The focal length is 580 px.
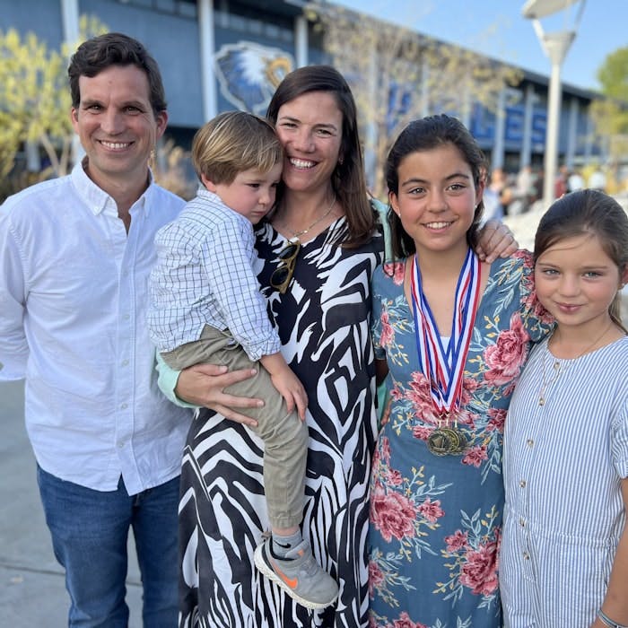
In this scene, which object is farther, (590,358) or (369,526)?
(369,526)

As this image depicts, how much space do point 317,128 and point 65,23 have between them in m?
17.6

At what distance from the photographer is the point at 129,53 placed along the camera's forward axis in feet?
6.06

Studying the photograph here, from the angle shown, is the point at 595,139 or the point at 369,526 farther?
the point at 595,139

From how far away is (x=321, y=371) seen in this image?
1.80m

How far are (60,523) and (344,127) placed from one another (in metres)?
1.63

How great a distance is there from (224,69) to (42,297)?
68.3ft

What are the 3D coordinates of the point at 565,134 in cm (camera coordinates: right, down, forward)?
(1919, -1371, 4438)

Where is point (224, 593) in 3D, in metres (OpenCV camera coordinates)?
(-0.29, 0.90, 1.87)

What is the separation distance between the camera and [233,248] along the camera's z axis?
172 centimetres

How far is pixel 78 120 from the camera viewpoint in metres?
1.90

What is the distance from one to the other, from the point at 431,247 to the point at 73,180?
3.88 ft

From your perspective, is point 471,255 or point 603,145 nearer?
point 471,255

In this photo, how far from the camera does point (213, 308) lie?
1792mm

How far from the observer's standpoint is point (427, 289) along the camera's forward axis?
1.79 m

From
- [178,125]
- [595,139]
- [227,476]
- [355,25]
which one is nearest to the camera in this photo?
[227,476]

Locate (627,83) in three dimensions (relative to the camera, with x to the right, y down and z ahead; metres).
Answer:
(27.73, -20.35, 51.47)

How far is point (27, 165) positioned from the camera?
1636 centimetres

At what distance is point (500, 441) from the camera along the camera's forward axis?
1719 millimetres

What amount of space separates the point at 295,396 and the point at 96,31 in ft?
54.6

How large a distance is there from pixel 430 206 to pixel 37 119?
14827mm

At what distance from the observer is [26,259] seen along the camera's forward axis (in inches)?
73.1

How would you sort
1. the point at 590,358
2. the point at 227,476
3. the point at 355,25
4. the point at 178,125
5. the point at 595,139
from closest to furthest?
the point at 590,358, the point at 227,476, the point at 355,25, the point at 178,125, the point at 595,139
